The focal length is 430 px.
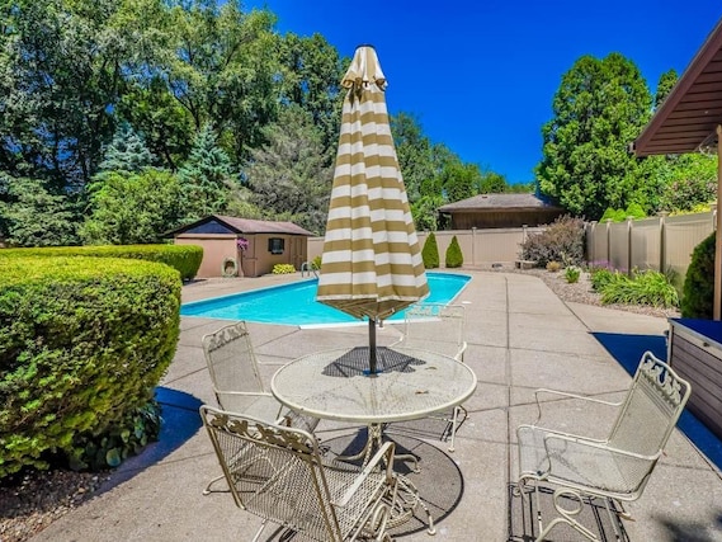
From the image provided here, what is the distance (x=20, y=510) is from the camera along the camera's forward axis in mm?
2496

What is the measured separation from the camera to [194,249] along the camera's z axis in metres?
15.5

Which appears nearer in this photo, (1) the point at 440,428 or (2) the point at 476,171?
(1) the point at 440,428

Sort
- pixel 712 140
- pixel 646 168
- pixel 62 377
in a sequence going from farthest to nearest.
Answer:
pixel 646 168 → pixel 712 140 → pixel 62 377

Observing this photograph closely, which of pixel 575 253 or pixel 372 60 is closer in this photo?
pixel 372 60

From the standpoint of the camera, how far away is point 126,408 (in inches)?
118

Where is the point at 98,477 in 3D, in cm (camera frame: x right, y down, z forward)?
(-181, 142, 286)

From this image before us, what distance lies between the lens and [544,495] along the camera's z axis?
9.13 ft

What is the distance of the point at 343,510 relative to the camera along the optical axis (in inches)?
76.9

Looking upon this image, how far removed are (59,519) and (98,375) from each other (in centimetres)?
85

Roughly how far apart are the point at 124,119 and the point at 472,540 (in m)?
29.0

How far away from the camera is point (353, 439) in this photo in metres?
3.49

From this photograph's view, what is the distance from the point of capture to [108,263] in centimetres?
333

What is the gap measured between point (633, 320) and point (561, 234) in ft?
34.8

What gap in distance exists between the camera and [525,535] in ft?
7.91

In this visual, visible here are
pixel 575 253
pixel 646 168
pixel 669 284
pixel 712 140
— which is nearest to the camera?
pixel 712 140

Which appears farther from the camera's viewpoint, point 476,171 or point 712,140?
point 476,171

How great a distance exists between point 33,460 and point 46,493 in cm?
29

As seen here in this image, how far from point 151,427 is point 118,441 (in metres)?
0.33

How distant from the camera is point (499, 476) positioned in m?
2.96

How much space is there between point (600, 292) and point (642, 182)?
1439 centimetres

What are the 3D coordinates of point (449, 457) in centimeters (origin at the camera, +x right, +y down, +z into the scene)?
(66, 138, 320)

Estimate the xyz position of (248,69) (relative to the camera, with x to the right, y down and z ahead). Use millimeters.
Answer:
(-7144, -12725, 26629)
